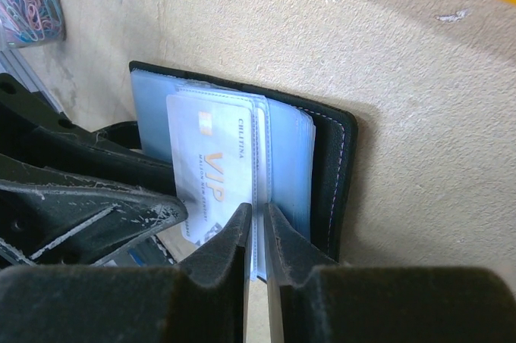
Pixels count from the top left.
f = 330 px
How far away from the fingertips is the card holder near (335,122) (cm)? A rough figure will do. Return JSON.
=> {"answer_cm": 6}
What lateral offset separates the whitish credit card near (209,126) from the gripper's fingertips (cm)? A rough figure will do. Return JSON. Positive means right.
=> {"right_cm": -2}
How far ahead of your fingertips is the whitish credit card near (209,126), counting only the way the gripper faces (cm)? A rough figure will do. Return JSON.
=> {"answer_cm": 3}
